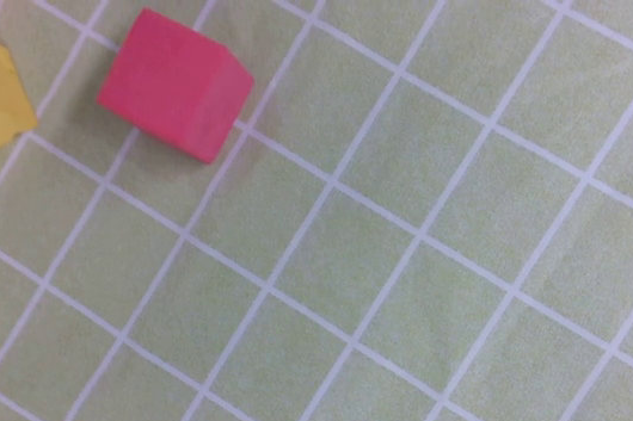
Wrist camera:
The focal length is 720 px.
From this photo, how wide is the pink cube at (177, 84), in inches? My estimate is 1.8 inches.
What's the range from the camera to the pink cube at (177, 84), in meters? 0.246 meters or so.
